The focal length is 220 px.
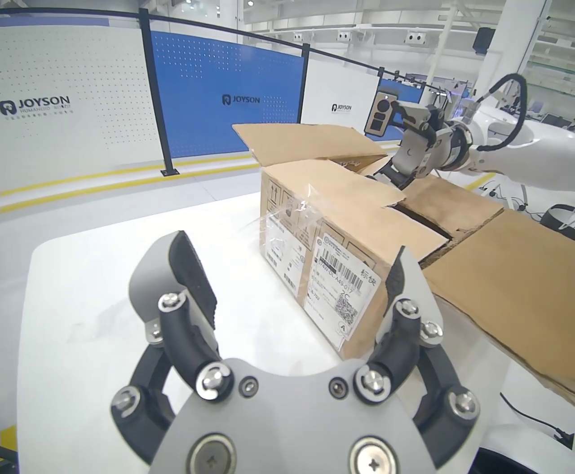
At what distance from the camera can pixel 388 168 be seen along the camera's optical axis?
30.9cm

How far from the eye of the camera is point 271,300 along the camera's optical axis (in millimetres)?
325

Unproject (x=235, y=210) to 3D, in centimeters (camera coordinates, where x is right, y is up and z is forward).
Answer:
(-13.4, 6.5, 50.5)

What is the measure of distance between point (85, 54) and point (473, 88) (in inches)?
276.21

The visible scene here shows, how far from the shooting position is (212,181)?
1.976 m

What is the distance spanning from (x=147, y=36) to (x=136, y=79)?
30.1 cm

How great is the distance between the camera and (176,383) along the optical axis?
0.225 metres

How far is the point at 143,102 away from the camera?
1.597m

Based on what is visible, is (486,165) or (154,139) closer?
(486,165)

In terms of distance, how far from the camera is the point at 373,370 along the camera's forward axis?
55 millimetres

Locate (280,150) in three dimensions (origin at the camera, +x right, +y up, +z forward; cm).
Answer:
(-1.8, 13.9, 33.9)

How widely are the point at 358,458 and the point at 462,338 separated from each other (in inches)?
14.43

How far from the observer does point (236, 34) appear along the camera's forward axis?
169.0 cm

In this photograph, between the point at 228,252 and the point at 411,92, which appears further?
the point at 411,92

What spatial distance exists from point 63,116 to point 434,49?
768.8 centimetres

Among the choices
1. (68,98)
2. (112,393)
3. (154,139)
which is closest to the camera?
(112,393)

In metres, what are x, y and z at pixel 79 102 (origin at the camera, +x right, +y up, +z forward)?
(-1.486, 0.941, 1.369)

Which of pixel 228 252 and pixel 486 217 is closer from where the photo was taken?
pixel 486 217

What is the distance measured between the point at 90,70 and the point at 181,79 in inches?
23.65

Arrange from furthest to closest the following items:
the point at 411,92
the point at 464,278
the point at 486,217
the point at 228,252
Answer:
1. the point at 411,92
2. the point at 228,252
3. the point at 486,217
4. the point at 464,278

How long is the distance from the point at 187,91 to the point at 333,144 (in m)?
1.937

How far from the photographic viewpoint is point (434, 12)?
468.6 centimetres

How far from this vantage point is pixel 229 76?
72.61 inches
